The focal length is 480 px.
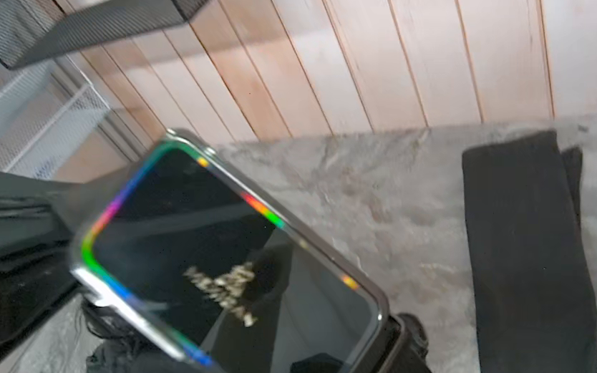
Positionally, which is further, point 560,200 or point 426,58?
point 426,58

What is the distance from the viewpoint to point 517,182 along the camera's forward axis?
447mm

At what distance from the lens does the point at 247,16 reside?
62.4 cm

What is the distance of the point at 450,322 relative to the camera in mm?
410

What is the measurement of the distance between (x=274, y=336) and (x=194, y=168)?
0.048m

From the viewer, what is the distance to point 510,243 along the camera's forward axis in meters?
0.411

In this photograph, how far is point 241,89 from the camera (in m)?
0.723

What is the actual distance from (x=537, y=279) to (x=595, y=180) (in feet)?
0.400

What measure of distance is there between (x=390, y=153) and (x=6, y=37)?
0.504 meters

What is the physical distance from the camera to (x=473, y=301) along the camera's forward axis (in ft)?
1.350

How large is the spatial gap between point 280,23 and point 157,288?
52.3 centimetres

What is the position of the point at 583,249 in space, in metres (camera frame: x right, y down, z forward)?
(0.246, 0.051, 0.386)

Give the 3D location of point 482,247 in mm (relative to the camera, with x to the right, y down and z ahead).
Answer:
(172, 53, 427)

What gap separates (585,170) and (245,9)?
1.401 feet

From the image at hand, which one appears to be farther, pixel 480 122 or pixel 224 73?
pixel 224 73

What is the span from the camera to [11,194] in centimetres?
15.2

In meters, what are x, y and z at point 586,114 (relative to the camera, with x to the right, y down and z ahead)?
(0.307, -0.071, 0.485)

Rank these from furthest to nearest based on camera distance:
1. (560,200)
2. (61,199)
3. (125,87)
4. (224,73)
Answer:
(125,87), (224,73), (560,200), (61,199)

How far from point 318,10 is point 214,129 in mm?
316

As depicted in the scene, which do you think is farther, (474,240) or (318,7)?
(318,7)

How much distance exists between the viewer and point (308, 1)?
0.565 metres

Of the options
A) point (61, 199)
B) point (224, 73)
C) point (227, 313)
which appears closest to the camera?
point (227, 313)

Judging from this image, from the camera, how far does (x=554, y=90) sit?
0.488 m
